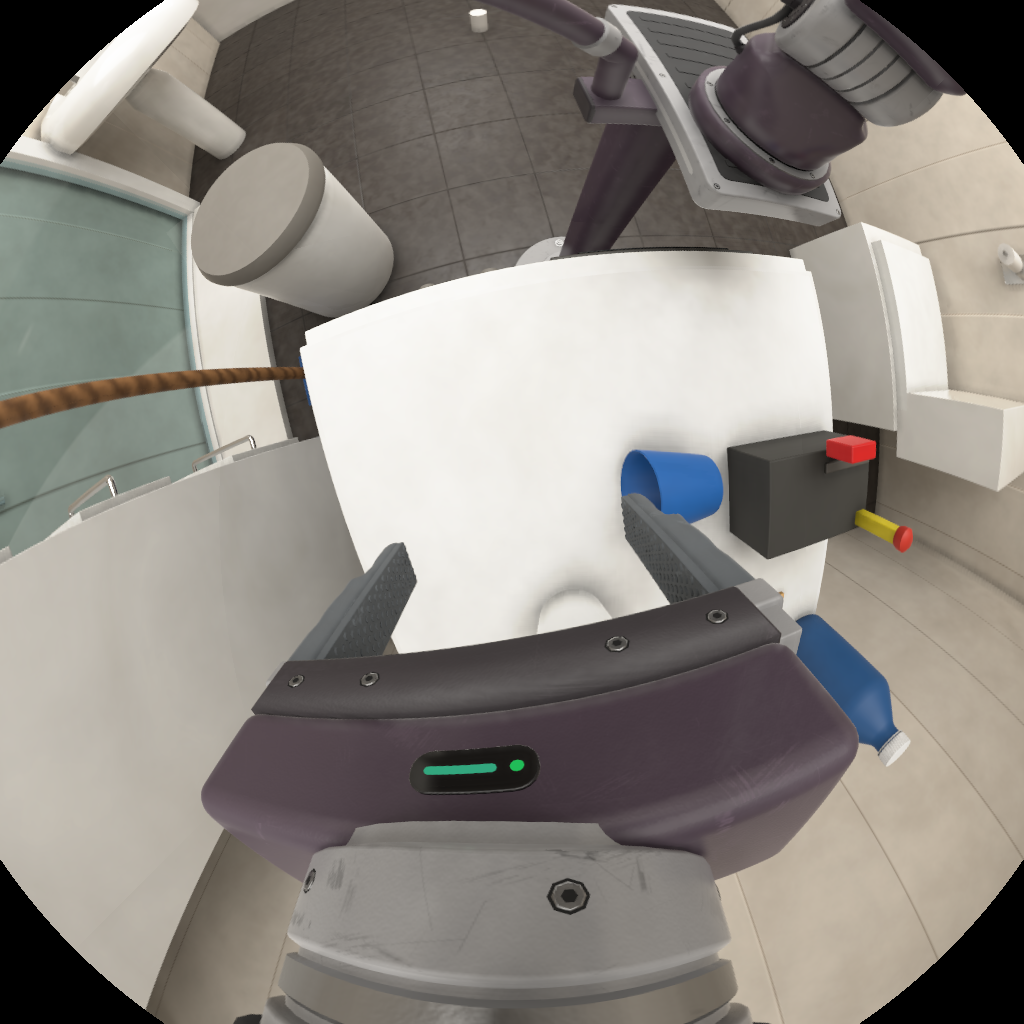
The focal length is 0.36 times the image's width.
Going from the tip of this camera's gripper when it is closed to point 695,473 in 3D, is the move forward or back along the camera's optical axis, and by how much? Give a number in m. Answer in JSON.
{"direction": "forward", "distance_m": 0.112}

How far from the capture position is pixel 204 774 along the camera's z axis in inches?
14.44

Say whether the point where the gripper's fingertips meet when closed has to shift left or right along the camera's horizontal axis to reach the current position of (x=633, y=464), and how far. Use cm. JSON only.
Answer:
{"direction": "right", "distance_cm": 11.7}

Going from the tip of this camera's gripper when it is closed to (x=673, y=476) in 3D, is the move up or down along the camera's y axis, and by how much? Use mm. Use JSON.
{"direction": "up", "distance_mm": 44}

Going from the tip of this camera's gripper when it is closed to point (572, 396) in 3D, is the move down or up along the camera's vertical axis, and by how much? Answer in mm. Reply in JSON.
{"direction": "up", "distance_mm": 124}

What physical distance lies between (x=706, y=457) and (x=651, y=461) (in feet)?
0.233

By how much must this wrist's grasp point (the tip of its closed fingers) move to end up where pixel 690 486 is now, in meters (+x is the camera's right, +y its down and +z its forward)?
(0.151, -0.036, 0.108)

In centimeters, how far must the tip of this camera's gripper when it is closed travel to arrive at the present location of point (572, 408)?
20.2

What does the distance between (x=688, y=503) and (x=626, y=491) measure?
3.14 inches

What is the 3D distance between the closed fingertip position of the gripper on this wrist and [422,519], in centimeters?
21.4

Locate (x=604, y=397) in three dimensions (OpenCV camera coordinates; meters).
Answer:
(0.089, -0.110, 0.339)

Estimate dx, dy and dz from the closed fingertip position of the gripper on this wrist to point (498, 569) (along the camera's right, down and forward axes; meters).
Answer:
(-0.016, 0.047, 0.209)

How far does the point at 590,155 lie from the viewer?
2.832 feet

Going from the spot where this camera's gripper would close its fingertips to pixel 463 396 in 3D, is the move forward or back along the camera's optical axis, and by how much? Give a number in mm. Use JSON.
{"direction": "forward", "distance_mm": 154}

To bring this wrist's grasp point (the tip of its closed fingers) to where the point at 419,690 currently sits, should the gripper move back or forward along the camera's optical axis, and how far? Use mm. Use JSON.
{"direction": "back", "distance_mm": 122}

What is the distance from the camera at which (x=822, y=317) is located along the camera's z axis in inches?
36.17

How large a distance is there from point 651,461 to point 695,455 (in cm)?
6.1

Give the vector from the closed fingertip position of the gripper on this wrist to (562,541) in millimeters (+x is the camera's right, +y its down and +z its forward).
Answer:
(51, 16, 199)

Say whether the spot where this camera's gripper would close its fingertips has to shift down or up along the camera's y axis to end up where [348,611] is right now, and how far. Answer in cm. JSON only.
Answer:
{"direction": "down", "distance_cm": 2.1}

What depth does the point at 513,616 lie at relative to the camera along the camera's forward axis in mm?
413
